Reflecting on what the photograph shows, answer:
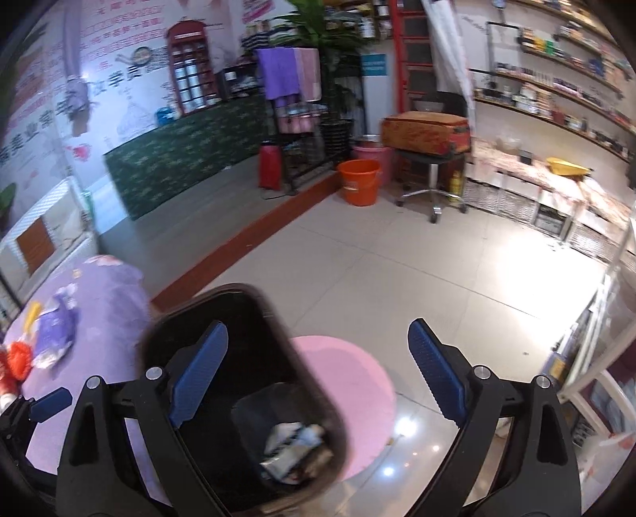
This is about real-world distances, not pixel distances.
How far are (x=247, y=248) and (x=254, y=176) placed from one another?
3.085ft

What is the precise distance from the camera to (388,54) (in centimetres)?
141.8

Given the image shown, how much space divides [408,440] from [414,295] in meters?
0.61

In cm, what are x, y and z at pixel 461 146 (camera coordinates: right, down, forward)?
(79.7, -62.6, 111.1)

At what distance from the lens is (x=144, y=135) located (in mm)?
1622

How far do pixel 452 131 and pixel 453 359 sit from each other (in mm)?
1325

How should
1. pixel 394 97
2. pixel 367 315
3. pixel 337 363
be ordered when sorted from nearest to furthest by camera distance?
pixel 337 363 → pixel 367 315 → pixel 394 97

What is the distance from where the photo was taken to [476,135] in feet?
4.49

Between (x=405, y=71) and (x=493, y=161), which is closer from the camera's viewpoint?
(x=493, y=161)

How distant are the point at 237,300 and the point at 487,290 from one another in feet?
3.56

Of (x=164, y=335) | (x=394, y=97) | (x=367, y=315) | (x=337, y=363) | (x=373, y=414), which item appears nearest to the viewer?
(x=164, y=335)

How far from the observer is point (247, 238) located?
54.44 inches

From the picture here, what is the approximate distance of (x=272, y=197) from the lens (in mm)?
1626

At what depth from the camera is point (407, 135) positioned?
1.21 m

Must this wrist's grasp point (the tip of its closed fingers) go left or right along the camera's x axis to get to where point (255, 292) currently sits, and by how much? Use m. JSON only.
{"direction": "left", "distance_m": 0.087}

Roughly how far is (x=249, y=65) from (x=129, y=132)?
1.56 metres

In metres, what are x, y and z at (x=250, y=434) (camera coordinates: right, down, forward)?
(-0.148, 0.376, 0.407)

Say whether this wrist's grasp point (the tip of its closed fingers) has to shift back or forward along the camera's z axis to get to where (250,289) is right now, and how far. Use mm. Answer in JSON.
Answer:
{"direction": "forward", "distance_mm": 195}

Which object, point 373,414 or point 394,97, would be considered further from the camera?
point 394,97

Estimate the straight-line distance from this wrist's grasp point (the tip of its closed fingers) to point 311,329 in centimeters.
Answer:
86.0

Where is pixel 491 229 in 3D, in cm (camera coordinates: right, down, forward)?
(108.5, -18.0, 126.7)

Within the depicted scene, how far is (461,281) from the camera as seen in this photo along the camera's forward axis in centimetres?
101.3

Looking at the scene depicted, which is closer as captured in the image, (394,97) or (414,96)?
(414,96)

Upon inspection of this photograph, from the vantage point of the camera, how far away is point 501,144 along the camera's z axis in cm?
122.4

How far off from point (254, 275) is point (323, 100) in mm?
1315

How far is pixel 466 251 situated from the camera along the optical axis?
1.16 m

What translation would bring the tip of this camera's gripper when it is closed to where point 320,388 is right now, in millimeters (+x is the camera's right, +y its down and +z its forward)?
(-1, 86, 78)
